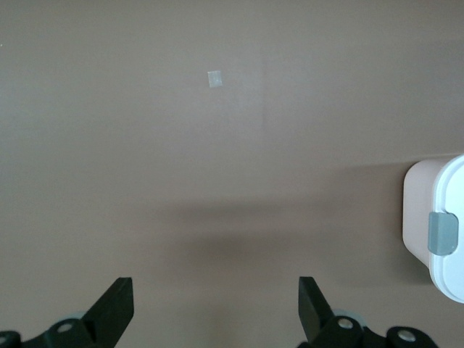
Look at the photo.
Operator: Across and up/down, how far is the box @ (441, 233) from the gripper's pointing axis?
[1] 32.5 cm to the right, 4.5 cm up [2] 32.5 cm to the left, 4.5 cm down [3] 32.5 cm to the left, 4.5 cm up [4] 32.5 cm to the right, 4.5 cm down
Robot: 4
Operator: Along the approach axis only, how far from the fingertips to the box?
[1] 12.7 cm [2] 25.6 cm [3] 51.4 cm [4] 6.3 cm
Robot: 2
